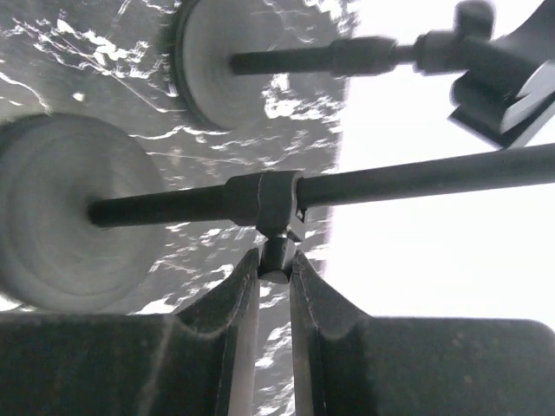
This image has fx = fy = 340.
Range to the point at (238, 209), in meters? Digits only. 0.137
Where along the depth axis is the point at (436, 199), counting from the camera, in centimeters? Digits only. 49.0
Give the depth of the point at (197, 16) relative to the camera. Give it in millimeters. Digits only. 247
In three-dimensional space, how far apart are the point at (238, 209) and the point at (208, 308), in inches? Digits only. 2.3
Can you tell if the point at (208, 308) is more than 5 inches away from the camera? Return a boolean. False
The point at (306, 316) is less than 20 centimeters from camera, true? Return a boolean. True
